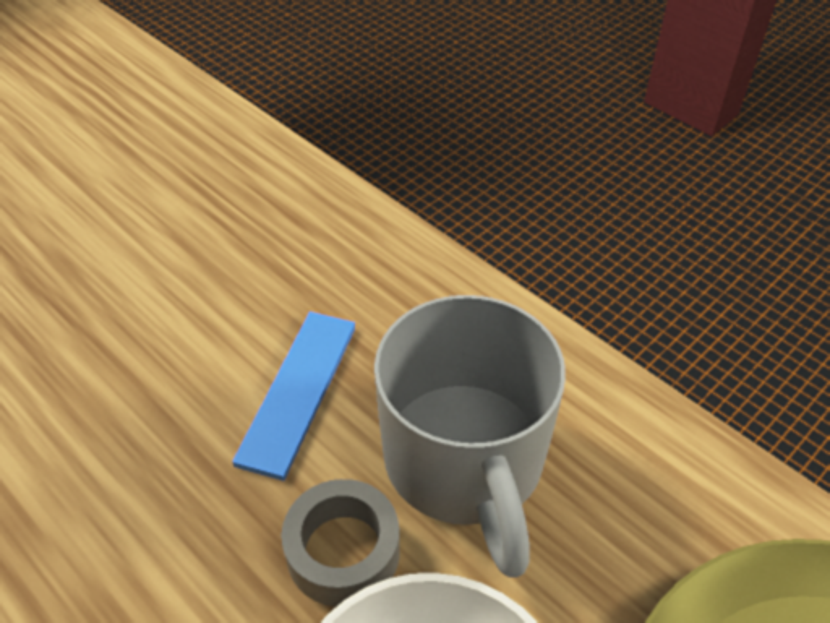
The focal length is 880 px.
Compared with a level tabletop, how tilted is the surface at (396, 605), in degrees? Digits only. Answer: 61
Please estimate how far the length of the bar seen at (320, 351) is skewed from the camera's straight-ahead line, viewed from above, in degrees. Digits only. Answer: 17
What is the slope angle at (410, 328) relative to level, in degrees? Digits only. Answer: 89
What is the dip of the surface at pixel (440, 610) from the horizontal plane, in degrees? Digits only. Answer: 54
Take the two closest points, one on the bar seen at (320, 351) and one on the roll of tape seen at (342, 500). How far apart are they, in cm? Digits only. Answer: 2
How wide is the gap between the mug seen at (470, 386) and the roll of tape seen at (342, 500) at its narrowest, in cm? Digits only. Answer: 1
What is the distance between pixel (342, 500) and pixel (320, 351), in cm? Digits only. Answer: 9
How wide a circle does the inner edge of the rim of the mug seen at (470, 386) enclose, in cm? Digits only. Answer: 7
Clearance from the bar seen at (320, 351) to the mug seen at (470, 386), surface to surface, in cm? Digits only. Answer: 4
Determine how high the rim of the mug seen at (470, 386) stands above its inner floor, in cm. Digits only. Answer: 6
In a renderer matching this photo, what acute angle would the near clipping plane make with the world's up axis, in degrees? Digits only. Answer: 49
